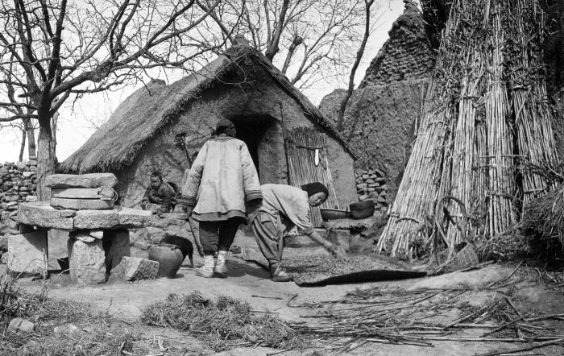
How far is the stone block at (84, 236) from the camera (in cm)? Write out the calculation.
Opposite edges: (69, 236), (99, 239)
Actual span ≈ 27.6 cm
Span in pixels = √((99 - 69)² + (239 - 236)²) = 30 px
Focal length ≈ 570 px
Distance = focal length · actual span / span in pixels = 570 · 27.6 / 30 = 524.4 cm
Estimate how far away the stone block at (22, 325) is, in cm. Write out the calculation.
Opposite edges: (8, 324), (34, 328)
Actual span ≈ 16.3 cm
Span in pixels = √((34 - 8)² + (328 - 324)²) = 26 px
Distance = focal length · actual span / span in pixels = 570 · 16.3 / 26 = 357.3 cm
